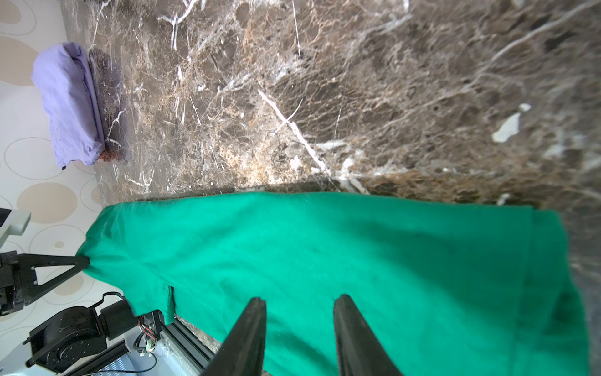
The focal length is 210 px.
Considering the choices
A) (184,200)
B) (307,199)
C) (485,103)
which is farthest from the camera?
(184,200)

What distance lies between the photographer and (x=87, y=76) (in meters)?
0.449

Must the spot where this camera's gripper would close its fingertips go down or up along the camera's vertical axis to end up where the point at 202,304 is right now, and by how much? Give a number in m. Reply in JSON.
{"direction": "down", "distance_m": 0.089}

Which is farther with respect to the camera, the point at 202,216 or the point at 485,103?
the point at 202,216

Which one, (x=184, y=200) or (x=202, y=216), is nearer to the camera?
(x=202, y=216)

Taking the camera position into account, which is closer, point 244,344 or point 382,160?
point 244,344

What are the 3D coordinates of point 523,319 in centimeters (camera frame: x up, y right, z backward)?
(-5.2, 9.4, -8.8)

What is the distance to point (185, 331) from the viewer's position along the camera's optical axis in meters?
0.347

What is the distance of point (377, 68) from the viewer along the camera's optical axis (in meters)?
0.112

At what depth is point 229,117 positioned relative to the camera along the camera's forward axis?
0.637 feet

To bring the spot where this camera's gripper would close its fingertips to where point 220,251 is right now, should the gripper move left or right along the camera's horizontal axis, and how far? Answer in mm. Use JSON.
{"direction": "left", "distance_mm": 83}

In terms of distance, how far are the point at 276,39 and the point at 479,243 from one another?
0.165 metres

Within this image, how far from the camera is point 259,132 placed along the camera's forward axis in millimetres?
173

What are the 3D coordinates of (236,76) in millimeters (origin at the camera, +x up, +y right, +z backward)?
(88, -54, -180)

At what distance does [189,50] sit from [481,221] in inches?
10.69

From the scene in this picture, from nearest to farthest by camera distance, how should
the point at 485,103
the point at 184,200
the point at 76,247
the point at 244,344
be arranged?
the point at 244,344
the point at 485,103
the point at 184,200
the point at 76,247

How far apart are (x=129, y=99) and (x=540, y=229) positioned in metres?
0.479

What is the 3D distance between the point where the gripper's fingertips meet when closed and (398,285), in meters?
0.060

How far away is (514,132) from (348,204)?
0.078 metres

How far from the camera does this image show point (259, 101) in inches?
6.62

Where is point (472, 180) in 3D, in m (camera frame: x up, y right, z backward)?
(0.003, 0.079, -0.096)

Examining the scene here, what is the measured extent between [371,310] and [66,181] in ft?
2.770

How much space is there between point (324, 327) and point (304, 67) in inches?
6.80

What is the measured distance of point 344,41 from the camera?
0.121 m

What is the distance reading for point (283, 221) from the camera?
161 millimetres

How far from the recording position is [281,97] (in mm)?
154

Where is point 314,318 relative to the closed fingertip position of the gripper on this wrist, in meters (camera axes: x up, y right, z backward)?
(-0.043, 0.011, -0.066)
